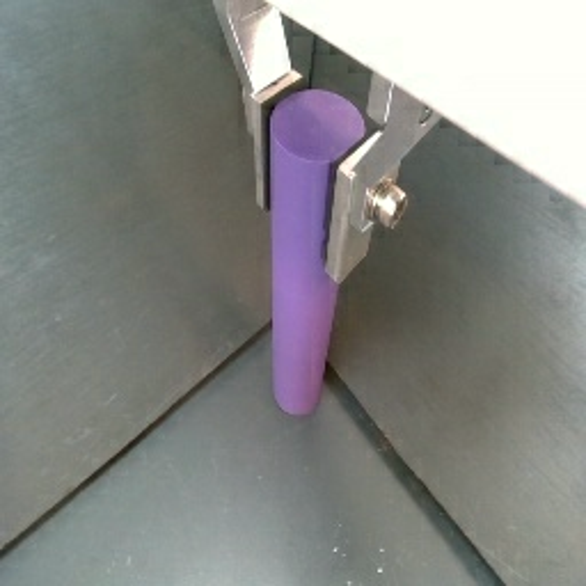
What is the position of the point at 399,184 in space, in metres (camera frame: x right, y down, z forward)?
(0.070, -0.051, 0.220)

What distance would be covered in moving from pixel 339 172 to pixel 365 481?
0.15 metres

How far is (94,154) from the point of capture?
0.675 feet

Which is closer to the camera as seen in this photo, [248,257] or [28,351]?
[28,351]

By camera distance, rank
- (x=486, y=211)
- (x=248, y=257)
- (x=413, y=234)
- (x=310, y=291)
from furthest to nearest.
(x=248, y=257), (x=413, y=234), (x=486, y=211), (x=310, y=291)

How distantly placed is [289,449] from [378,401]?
5.9 centimetres

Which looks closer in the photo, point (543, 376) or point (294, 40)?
point (543, 376)

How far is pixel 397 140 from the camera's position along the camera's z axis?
11.5cm

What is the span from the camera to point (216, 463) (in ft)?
0.72

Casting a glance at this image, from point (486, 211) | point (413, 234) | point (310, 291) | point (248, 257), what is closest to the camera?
point (310, 291)

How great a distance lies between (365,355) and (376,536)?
77 mm

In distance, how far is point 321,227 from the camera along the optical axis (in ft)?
0.46

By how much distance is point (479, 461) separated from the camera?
185 millimetres

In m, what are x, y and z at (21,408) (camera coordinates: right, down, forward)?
(-0.144, 0.046, 0.193)

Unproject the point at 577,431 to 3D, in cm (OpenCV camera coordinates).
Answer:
(13.4, 4.7, 16.4)

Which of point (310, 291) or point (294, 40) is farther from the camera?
point (294, 40)

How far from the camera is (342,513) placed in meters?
0.20

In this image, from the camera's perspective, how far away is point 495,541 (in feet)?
0.58

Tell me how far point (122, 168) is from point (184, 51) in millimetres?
70

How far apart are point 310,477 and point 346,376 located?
5.2cm

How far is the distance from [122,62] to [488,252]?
0.734ft

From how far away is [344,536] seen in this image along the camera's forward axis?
197mm

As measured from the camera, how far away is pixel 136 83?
0.21 metres
